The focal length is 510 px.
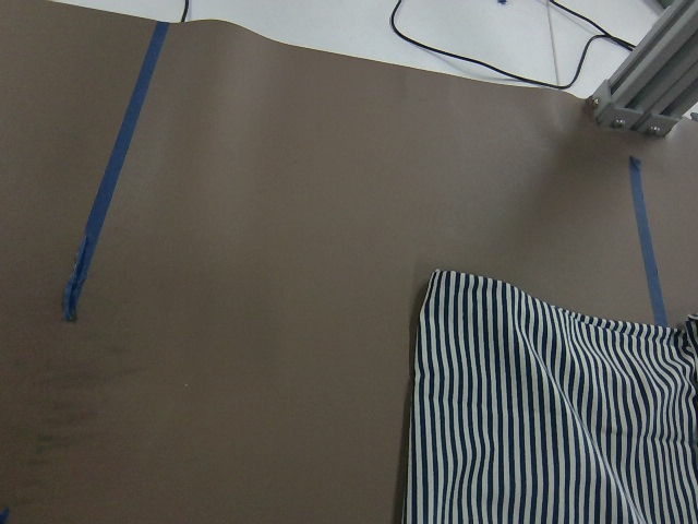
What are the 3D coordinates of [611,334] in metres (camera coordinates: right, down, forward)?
(0.186, 0.050, 0.360)

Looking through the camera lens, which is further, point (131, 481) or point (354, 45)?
point (354, 45)

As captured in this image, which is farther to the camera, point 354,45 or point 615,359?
point 354,45

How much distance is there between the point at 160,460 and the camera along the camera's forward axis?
0.917 feet

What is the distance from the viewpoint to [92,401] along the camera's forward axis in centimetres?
28.6

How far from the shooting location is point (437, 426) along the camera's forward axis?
309 mm

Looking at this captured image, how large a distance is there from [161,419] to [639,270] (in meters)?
0.349

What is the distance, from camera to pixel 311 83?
406mm

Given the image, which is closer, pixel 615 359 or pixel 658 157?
pixel 615 359

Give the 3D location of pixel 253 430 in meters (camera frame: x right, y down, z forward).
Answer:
(-0.055, 0.096, 0.293)

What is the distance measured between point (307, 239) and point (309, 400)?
108 mm

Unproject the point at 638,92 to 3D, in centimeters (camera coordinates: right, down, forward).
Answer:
(22.9, -13.7, 40.0)

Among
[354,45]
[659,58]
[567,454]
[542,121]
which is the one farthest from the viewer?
[354,45]

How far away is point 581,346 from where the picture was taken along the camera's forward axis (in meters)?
0.345

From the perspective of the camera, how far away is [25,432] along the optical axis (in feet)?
0.901

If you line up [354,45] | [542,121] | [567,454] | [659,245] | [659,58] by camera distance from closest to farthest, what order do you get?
[567,454] → [659,58] → [659,245] → [542,121] → [354,45]

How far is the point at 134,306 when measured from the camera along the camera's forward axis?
0.312 metres

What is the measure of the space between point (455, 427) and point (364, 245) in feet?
0.437

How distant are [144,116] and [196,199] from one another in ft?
0.261

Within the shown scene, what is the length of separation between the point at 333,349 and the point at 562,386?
153 millimetres

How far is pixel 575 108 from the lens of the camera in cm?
43.9

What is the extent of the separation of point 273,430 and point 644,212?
1.089ft

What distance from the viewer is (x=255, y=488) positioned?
281mm
